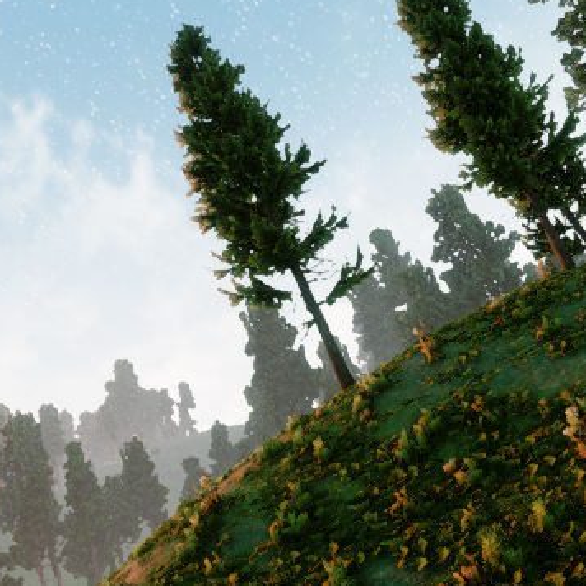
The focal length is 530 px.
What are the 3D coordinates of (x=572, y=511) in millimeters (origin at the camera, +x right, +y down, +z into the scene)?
(3274, 2519, 6150)

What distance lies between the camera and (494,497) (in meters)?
7.39

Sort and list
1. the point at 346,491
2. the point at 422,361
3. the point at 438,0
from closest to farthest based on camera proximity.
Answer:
the point at 346,491 → the point at 422,361 → the point at 438,0

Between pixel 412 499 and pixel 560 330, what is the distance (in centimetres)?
513

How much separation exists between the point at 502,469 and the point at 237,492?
6.22 m

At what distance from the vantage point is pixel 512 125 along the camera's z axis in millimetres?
18669

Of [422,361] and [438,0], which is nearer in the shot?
[422,361]

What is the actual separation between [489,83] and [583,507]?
54.6 feet

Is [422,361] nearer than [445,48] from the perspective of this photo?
Yes

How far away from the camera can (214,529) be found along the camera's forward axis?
11.0 m

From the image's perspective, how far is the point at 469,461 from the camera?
326 inches

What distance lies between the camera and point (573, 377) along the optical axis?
918 centimetres

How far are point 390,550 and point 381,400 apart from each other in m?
5.16

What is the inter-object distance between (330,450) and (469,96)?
14.2 meters

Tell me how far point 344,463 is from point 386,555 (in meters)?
3.16

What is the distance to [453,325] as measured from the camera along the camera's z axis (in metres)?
14.6

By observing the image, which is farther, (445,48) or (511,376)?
(445,48)

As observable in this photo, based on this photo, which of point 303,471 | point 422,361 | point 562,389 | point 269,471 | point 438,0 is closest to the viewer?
point 562,389

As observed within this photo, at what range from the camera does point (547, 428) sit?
826cm

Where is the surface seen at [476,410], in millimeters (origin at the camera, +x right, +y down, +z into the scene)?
(3442, 2150, 9766)

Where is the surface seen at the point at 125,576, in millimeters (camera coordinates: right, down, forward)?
(-3270, 5602, 11262)

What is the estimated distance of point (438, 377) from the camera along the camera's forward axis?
12.0 metres

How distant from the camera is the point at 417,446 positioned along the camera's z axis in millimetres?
9580
